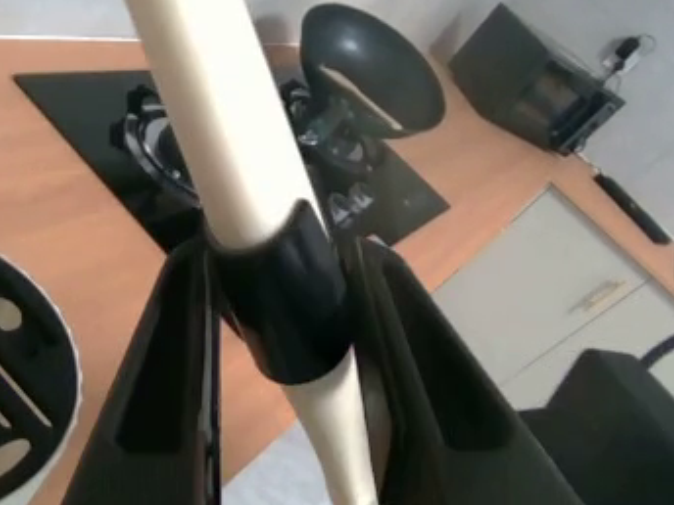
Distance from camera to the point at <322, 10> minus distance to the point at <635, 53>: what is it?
-0.72 m
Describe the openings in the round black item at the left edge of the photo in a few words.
Rounded holes and narrow slots
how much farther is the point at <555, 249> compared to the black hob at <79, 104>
0.75 m
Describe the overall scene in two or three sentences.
A gripper with black jaws holds a cream-coloured rod with a black band in a kitchen. Behind it, a dark pan rests on a black gas hob set into an orange-brown wooden worktop. A dark boxy object stands in the corner, with pale cabinets below the worktop.
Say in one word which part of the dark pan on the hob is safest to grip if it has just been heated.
Handle
